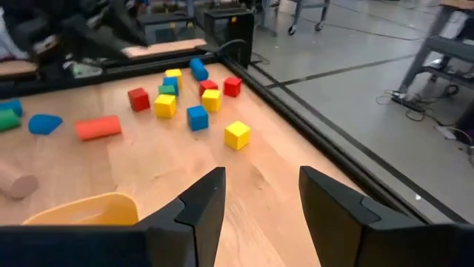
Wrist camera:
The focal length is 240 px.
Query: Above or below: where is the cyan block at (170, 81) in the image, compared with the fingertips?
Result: above
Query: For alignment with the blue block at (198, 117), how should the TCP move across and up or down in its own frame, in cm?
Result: 7.9 cm to the left, 5.9 cm down
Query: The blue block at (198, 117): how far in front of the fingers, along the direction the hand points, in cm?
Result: 28.7 cm
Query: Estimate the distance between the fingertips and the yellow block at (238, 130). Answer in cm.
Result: 26.7 cm
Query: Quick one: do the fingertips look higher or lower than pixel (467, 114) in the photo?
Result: lower
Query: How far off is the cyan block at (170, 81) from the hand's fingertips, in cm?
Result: 41.9 cm
